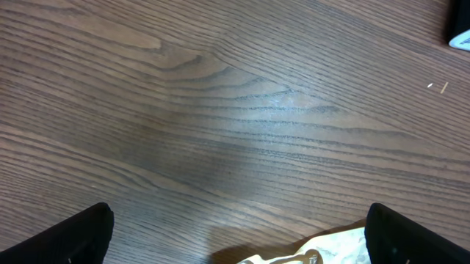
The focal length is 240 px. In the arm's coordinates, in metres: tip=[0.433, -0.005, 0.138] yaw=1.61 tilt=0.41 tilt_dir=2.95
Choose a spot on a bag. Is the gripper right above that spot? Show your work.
Bag: pixel (331, 246)
Where the gripper would land: (221, 157)
Offset right in the image ≈ 0.120 m
Offset up in the image ≈ -0.099 m
Image right, in the arm's axes = (cos(yaw), sin(yaw)) = (cos(1.61), sin(1.61)) = (-0.039, 0.999)
Image up, in the arm's axes = (-sin(yaw), cos(yaw)) = (-0.999, -0.039)
Move = offset right * image right + offset up * image up = 0.120 * (-0.039, 0.999) + (-0.099) * (-0.999, -0.039) = (0.094, 0.124) m
New position = tip + move = (0.433, -0.005) + (0.094, 0.124) = (0.527, 0.119) m
Length of the move = sqrt(0.094^2 + 0.124^2) = 0.156 m
Lined up (within 0.02 m)? 0.156 >= 0.02, so no
